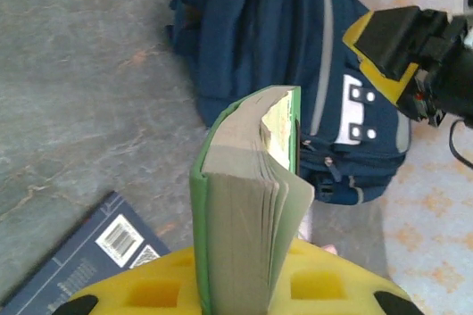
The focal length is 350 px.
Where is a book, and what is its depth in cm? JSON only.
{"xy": [252, 202], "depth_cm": 6.0}
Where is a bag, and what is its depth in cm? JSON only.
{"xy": [269, 14], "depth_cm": 35.1}
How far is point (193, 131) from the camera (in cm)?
38.1
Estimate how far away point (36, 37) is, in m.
0.275
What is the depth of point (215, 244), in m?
0.062
